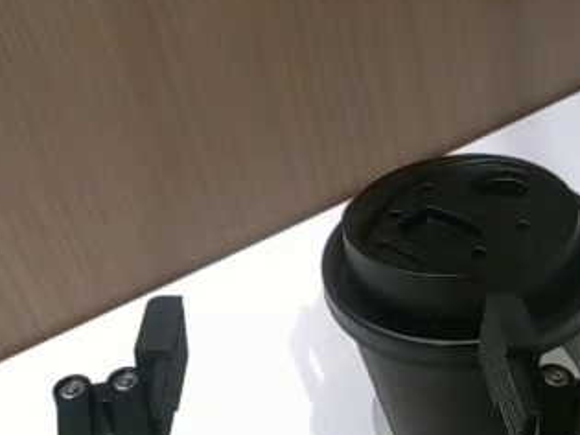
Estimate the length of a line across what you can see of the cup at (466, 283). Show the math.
Real span ≈ 9.5 cm
Endpoints: (387, 419), (536, 165)
Apparent span = √((536 - 387)² + (419 - 165)²) = 294 px
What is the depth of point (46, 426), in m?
0.34
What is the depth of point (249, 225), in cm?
42.3
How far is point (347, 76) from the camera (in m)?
0.41
